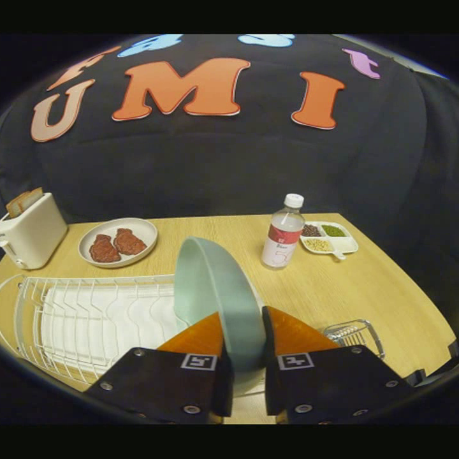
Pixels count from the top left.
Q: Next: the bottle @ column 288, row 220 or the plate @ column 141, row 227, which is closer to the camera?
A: The bottle is the nearer one.
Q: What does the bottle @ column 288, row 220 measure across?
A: Best guess: 5.8 cm.
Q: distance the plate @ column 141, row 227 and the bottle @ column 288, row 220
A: That's roughly 38.4 cm.
